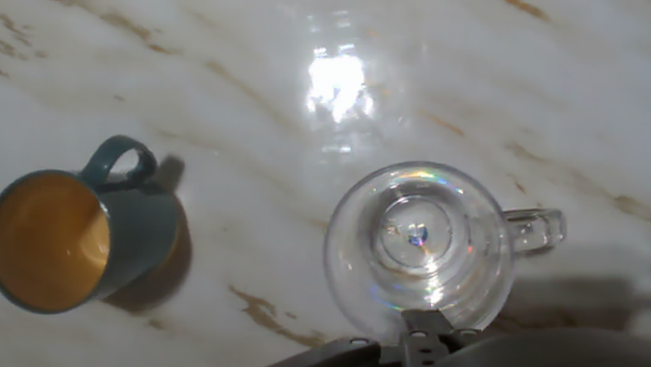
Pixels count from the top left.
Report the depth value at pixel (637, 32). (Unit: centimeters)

37.8 cm.

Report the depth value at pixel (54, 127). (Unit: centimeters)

44.1 cm.

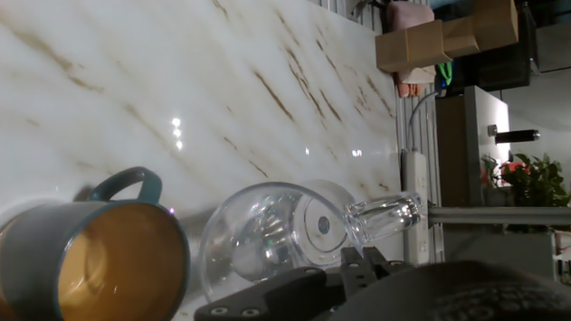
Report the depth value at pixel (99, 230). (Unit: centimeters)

30.6 cm.

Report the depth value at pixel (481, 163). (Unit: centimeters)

200.6 cm.

